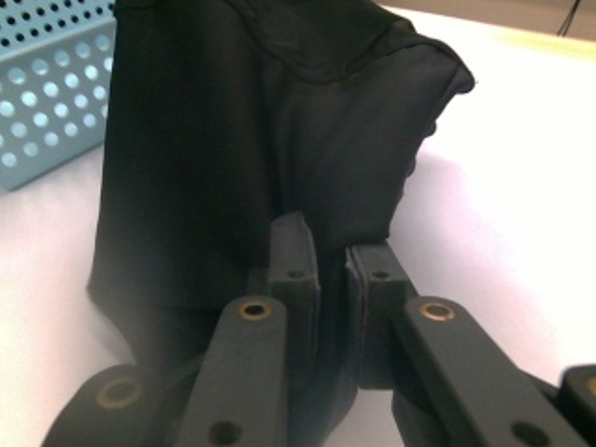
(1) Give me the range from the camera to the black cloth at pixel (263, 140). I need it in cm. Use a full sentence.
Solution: The black cloth at pixel (263, 140) is at a depth of 14.6 cm.
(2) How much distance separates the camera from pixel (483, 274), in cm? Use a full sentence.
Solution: From the viewpoint of this photo, pixel (483, 274) is 20.2 cm away.
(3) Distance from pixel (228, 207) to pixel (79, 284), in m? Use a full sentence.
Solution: Measured in 3D, the distance from pixel (79, 284) to pixel (228, 207) is 0.122 m.
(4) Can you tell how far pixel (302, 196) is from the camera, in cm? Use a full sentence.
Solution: The estimated depth of pixel (302, 196) from the camera is 13.4 cm.
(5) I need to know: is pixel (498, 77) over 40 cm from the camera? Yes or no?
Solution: no
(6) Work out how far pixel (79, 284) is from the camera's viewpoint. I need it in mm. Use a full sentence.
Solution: In this image, the depth of pixel (79, 284) is roughly 217 mm.
